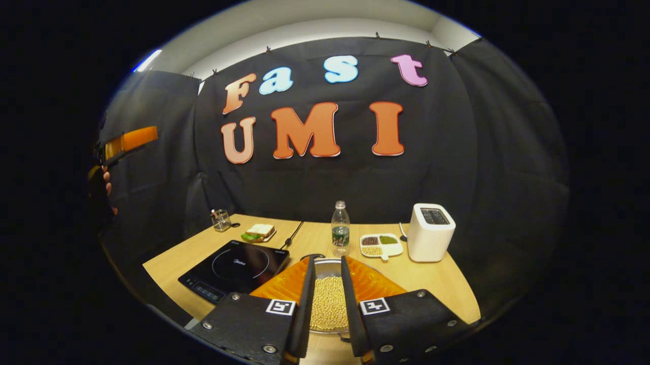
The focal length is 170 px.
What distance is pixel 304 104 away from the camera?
0.657 metres

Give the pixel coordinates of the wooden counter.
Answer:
(447, 284)

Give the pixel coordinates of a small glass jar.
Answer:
(220, 220)

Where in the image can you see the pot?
(327, 299)

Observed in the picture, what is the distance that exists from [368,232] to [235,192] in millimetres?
795

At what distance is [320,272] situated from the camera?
383 millimetres

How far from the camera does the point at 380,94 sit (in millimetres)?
564

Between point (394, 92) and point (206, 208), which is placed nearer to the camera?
point (394, 92)

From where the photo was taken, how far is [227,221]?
2.238 feet

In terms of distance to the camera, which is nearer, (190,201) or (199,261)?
(199,261)

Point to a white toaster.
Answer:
(430,238)

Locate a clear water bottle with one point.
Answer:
(340, 229)

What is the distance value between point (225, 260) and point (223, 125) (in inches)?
33.12

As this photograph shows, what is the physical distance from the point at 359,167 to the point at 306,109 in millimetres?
390

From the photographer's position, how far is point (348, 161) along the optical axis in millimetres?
717

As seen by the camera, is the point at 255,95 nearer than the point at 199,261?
No

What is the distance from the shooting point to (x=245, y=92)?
2.261 feet

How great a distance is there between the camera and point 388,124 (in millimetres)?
607

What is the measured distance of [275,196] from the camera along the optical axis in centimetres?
85.1

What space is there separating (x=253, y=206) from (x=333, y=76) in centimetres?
91.0

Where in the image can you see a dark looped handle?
[321, 256]

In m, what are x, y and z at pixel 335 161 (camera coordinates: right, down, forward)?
(0.044, -0.129, 0.728)

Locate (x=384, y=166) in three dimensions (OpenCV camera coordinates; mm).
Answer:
(262, -101, 691)
